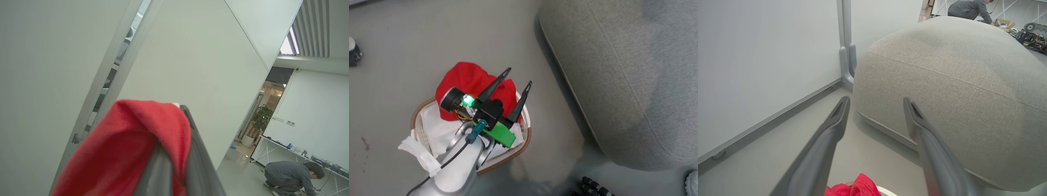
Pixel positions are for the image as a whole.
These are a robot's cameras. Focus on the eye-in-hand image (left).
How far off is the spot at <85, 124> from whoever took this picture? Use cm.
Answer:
Its depth is about 44.3 cm.
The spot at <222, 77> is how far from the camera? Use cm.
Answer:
Somewhere near 73.6 cm.
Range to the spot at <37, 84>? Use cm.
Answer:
Somewhere near 34.3 cm.
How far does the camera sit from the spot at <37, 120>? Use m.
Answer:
Approximately 0.367 m.
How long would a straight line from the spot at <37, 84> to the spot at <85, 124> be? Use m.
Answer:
It's about 0.175 m.
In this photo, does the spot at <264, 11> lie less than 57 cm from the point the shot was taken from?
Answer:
no
